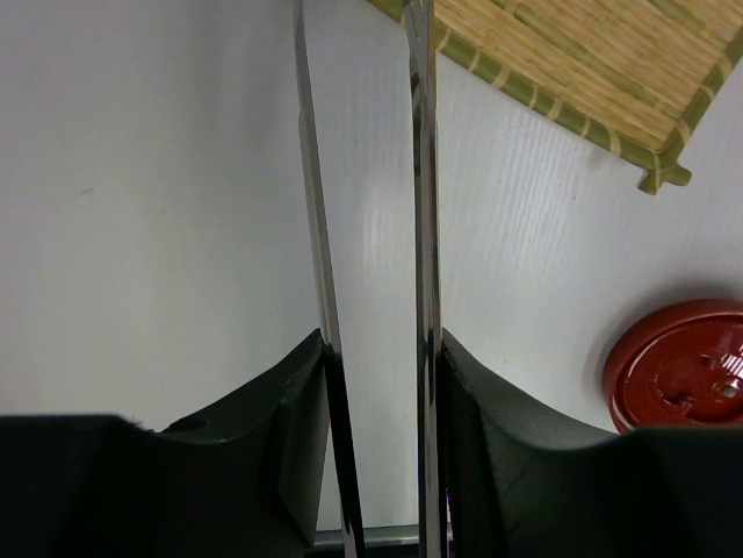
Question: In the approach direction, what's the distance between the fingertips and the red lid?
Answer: 6 cm

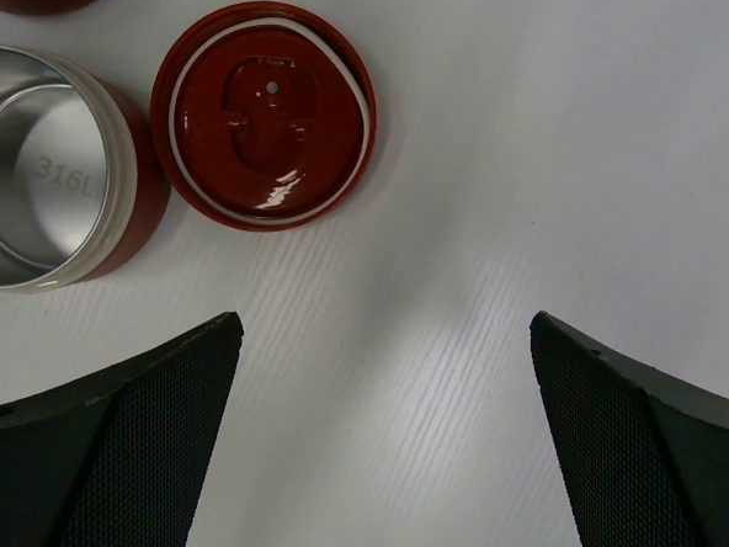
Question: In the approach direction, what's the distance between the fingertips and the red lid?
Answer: 14 cm

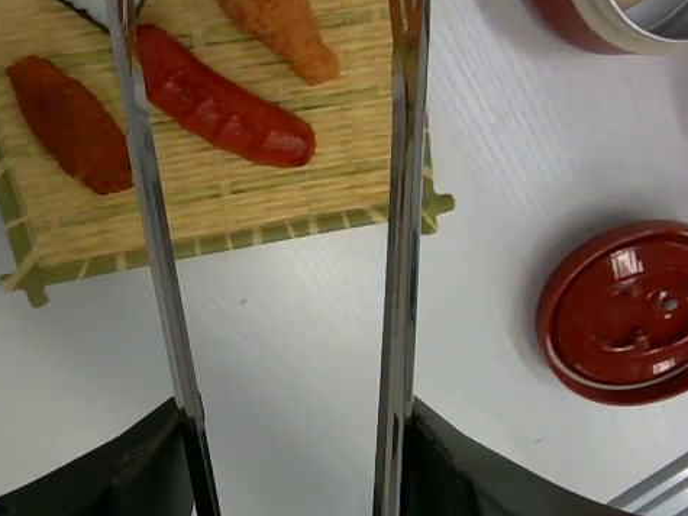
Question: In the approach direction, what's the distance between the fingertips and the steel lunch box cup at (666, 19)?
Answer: 22 cm

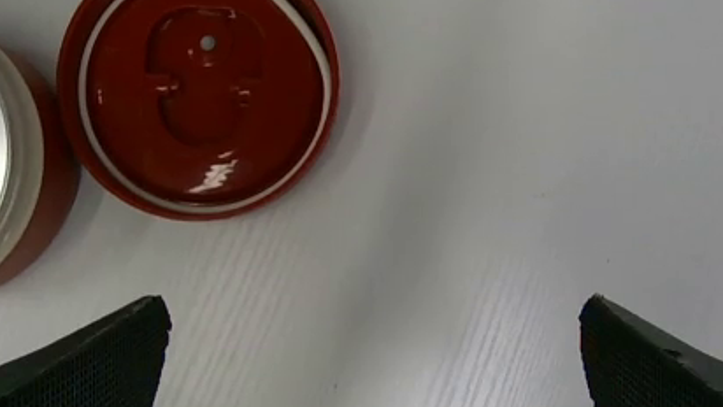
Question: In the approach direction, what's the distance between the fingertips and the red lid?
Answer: 16 cm

